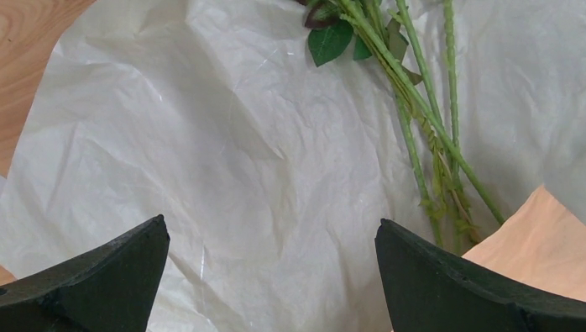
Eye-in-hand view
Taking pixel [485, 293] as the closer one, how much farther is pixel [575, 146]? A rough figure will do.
Pixel [575, 146] sits 0.23 m further back.
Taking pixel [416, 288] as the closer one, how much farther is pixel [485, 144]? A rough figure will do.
Pixel [485, 144] sits 0.19 m further back.
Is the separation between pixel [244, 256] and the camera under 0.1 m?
No.
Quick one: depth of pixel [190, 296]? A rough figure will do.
I'd estimate 0.26 m.
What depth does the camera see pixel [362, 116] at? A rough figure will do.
Pixel [362, 116] sits about 0.28 m away.
